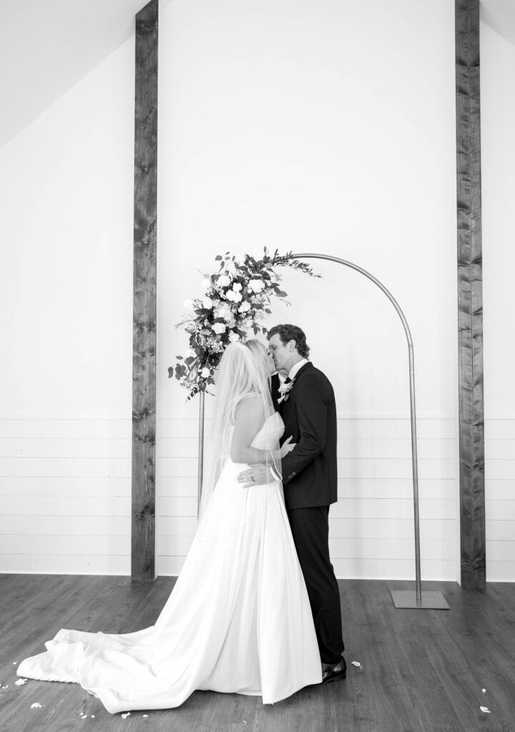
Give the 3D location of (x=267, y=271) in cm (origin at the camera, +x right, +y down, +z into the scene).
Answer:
(7, -62, 390)

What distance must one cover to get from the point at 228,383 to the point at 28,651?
5.98 feet

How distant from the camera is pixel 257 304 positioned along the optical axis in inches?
152

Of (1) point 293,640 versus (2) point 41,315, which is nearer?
(1) point 293,640

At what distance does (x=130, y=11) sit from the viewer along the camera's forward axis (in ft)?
15.1

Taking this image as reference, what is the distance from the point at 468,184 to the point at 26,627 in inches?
168

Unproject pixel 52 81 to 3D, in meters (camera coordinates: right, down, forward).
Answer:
(-1.59, -2.21, 4.61)

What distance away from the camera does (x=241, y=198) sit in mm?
4703

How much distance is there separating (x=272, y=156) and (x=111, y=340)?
1.94 meters

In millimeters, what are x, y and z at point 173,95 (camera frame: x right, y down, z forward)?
(-674, -2163, 4758)

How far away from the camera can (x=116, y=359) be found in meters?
4.73

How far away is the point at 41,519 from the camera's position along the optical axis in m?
4.72

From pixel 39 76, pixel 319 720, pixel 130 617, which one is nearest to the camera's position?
pixel 319 720

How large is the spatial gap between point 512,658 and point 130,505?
287 centimetres

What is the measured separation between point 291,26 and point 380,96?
35.6 inches

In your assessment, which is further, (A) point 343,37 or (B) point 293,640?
(A) point 343,37

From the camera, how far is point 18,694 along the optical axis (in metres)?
2.71

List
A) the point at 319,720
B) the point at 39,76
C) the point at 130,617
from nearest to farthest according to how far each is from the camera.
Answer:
the point at 319,720 → the point at 130,617 → the point at 39,76

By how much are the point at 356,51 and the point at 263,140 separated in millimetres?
1013

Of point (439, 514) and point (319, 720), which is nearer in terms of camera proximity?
point (319, 720)

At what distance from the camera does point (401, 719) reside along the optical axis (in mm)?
2520

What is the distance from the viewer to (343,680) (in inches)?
113

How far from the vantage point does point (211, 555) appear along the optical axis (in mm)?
2824
